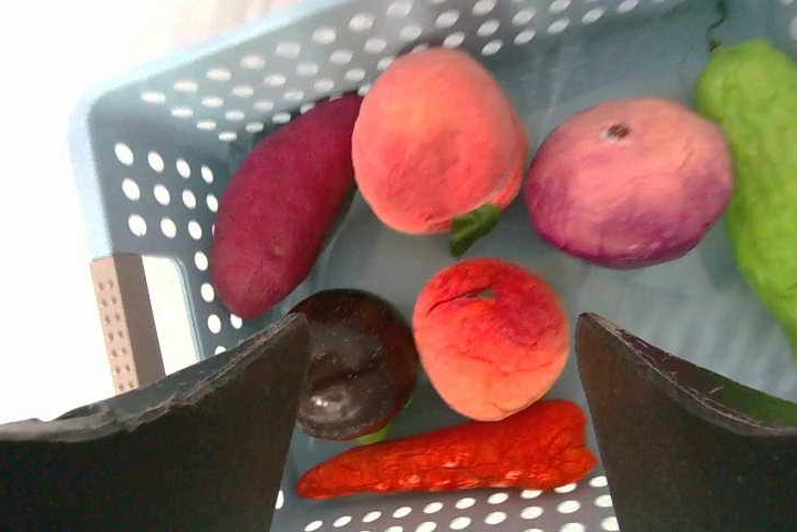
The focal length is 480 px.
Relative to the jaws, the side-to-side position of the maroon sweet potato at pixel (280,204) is 6.9cm left.
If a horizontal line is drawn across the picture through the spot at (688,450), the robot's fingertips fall above it.
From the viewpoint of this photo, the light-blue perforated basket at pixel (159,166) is 20.4cm away.
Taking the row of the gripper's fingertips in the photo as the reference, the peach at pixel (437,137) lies above it.
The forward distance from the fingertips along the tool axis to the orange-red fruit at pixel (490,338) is 0.7cm.
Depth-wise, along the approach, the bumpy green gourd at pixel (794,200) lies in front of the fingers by 4.6cm.
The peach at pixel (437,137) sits 6.5cm from the gripper's fingertips.
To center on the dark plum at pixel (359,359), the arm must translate left.
